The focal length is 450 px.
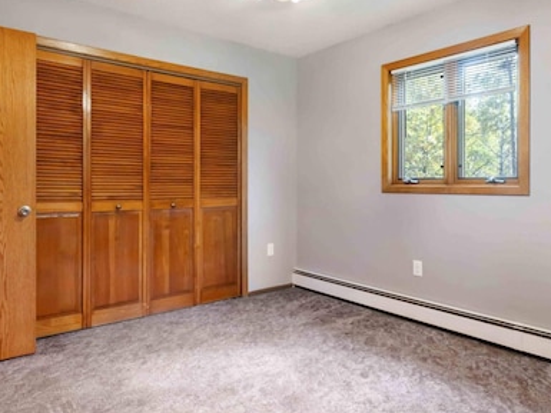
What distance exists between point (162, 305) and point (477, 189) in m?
2.58

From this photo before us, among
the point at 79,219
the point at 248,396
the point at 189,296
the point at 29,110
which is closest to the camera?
the point at 248,396

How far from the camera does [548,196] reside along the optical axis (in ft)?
9.08

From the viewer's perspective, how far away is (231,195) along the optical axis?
4.21 metres

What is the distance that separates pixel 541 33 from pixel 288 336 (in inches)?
98.8

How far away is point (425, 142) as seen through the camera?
3591 mm

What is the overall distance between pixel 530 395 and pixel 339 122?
107 inches

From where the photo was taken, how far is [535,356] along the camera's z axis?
2725mm

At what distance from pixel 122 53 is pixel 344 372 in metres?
2.79

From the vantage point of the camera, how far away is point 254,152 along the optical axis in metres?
4.35

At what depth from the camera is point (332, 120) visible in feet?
14.1

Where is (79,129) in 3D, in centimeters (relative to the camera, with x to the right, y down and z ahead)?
(-141, -55, 329)

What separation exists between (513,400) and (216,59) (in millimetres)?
3399

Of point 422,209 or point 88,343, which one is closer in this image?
point 88,343

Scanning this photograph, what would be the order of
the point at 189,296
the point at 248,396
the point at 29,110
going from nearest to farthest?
the point at 248,396, the point at 29,110, the point at 189,296

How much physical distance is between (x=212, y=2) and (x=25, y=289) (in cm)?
231

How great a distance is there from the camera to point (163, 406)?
6.88 feet

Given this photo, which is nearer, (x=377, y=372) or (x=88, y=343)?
(x=377, y=372)

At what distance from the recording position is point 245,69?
4291mm

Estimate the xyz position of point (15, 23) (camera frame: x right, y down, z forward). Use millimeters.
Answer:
(-1708, -1192, 3056)

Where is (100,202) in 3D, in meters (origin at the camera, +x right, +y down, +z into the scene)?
(-1.31, -0.02, 3.39)

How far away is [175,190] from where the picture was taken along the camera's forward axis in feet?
12.5

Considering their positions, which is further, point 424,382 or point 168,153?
point 168,153
